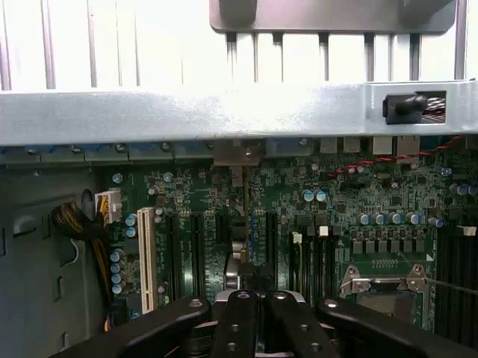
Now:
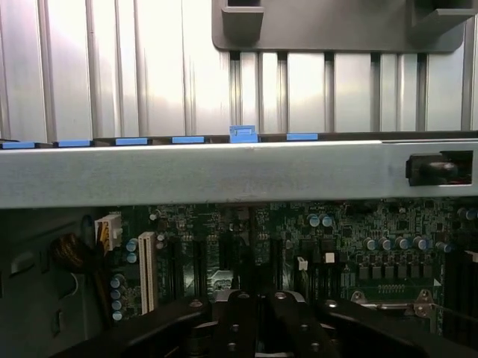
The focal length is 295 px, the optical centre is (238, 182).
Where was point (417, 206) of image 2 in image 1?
[410, 183]
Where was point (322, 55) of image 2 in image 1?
[316, 36]
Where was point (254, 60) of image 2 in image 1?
[250, 41]
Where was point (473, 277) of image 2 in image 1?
[464, 252]
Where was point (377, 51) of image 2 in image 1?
[370, 31]
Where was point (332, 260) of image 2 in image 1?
[326, 233]
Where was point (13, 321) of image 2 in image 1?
[16, 279]
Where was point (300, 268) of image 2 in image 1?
[295, 241]
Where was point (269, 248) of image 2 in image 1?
[265, 223]
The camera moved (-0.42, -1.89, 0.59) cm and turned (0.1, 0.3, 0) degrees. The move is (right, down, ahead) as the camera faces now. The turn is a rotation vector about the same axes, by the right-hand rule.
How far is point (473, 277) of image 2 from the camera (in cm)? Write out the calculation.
In image 1: (464, 252)
Lens distortion: small
Without the rotation = (464, 252) rotated by (-0.1, -0.3, 0) degrees = (462, 252)
Parallax in y = 252 − 277 = -25 px
Pixels from centre = 252 − 182 = 70 px
Depth = (focal length × move down − pixels from centre × move ahead) ÷ parallax = (295 × (-1.89) − 70 × 0.59) ÷ (-25) = (-557.55 − 41.3) ÷ (-25) = -598.85 ÷ (-25) = 24.0 cm
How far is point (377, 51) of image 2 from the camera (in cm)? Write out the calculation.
In image 1: (370, 31)
Lens distortion: small
Without the rotation = (370, 31) rotated by (-0.1, -0.3, 0) degrees = (368, 32)
Parallax in y = 32 − 51 = -19 px
Pixels from centre = 32 − 182 = -150 px
Depth = (focal length × move down − pixels from centre × move ahead) ÷ parallax = (295 × (-1.89) − (-150) × 0.59) ÷ (-19) = (-557.55 − (-88.5)) ÷ (-19) = -469.05 ÷ (-19) = 24.7 cm
